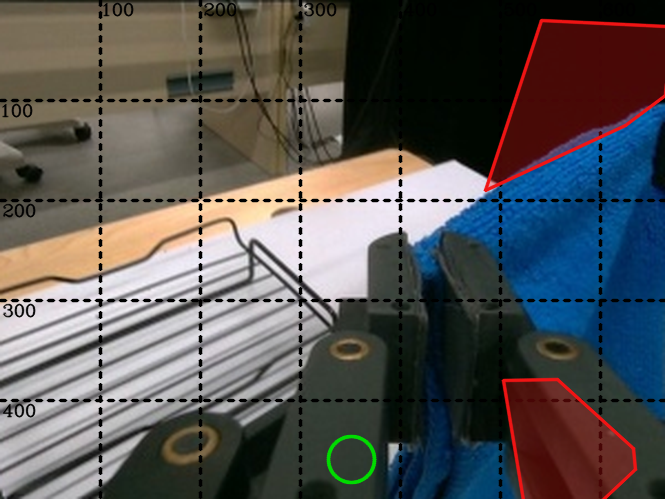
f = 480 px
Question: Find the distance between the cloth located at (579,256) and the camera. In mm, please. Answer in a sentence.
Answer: The range from the camera to the cloth located at (579,256) is 141 mm.

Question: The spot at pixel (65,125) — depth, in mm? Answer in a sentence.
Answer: The range from the camera to the spot at pixel (65,125) is 1914 mm.

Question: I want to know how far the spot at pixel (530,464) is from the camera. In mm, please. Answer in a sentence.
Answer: The z-distance from the camera to the spot at pixel (530,464) is 66 mm.

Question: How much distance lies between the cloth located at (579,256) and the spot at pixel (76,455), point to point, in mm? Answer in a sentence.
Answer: The direct distance between the cloth located at (579,256) and the spot at pixel (76,455) works out to 287 mm.

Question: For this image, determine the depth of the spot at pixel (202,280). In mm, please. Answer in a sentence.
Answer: From where the picture was taken, the spot at pixel (202,280) is about 413 mm away.

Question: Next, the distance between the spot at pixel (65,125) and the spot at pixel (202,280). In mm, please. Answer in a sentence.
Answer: The actual distance between the spot at pixel (65,125) and the spot at pixel (202,280) is close to 1823 mm.

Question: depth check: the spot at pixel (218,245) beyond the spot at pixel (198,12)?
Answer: No

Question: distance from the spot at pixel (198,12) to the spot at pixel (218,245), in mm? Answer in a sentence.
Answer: The vector from the spot at pixel (198,12) to the spot at pixel (218,245) has a length of 1166 mm.

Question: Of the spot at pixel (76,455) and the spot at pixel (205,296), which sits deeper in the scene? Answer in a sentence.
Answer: In terms of distance to the camera, between the spot at pixel (76,455) and the spot at pixel (205,296) the larger belongs to the spot at pixel (205,296).

